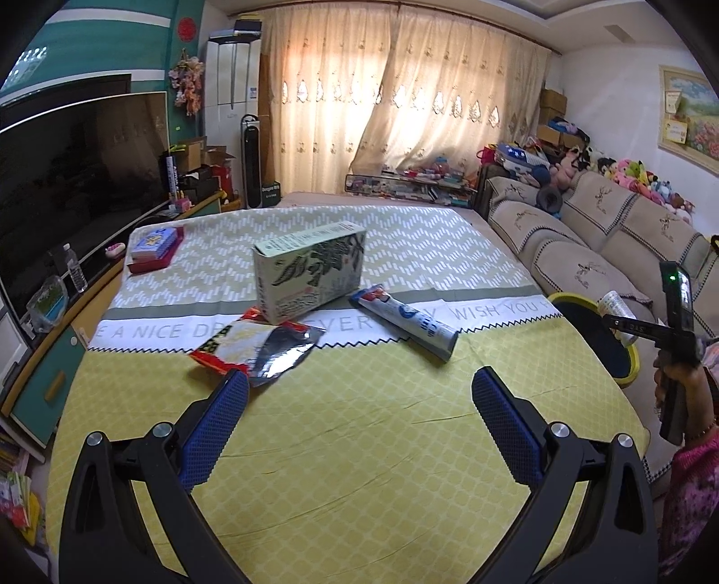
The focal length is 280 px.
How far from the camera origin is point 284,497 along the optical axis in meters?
0.134

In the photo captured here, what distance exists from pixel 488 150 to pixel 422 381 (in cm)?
283.2

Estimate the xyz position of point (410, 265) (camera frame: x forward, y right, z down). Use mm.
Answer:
(367, 73, -41)

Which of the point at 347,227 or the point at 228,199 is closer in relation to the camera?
the point at 347,227

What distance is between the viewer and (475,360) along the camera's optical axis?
0.238 metres

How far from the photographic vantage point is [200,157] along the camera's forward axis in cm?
163.4

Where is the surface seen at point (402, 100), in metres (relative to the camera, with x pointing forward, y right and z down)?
(2.201, 0.448, -1.922)

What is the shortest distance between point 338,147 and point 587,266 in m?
2.422

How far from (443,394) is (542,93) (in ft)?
10.956

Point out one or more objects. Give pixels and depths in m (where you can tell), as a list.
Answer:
- green carton (310, 274): 0.250 m
- TV (77, 180)
- yellow tablecloth (360, 449): 0.167 m
- bin (580, 301): 0.422 m
- beige sofa (598, 243)
- blue box (155, 247): 0.317 m

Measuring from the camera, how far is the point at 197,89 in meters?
1.511

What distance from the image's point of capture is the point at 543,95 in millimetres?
1817

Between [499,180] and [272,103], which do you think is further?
[272,103]

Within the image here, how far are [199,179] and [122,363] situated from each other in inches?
75.52

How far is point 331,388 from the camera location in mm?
208

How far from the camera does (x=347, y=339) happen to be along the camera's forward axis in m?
0.252

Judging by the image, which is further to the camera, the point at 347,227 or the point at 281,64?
the point at 281,64

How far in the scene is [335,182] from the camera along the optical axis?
2713mm
